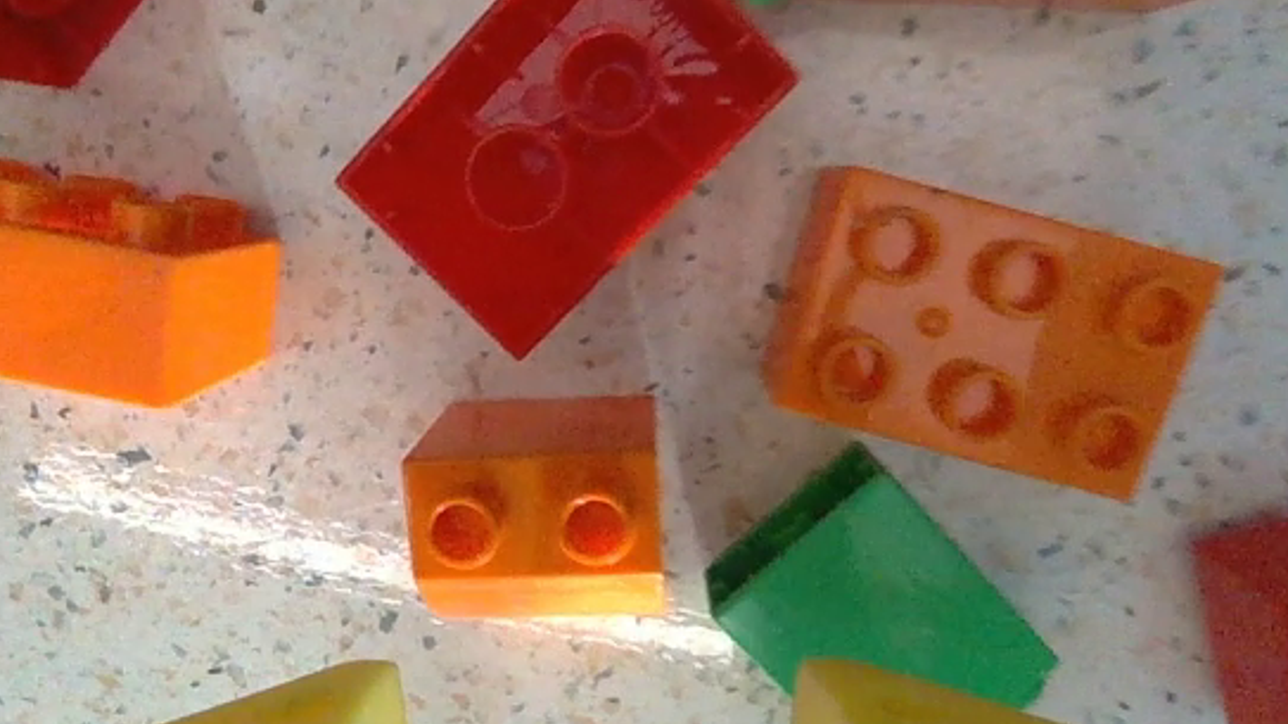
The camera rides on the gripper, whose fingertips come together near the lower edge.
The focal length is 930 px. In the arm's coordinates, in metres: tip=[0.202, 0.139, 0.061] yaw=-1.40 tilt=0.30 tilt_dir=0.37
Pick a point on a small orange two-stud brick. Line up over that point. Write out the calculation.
Small orange two-stud brick: at (537, 506)
Where the gripper would land: (606, 606)
Gap right in the image ≈ -0.008 m
Gap up in the image ≈ 0.014 m
Image right, in the arm's axes = (cos(yaw), sin(yaw)) = (cos(-1.40), sin(-1.40)) = (0.170, -0.985)
Image up, in the arm's axes = (-sin(yaw), cos(yaw)) = (0.985, 0.170)
Move = gap right * image right + gap up * image up = -0.008 * (0.170, -0.985) + 0.014 * (0.985, 0.170) = (0.012, 0.010) m
New position = tip + move = (0.202, 0.139) + (0.012, 0.010) = (0.214, 0.149) m
Length of the move = sqrt(0.012^2 + 0.010^2) = 0.016 m
Lined up already (within 0.02 m)? 0.016 < 0.02, so yes
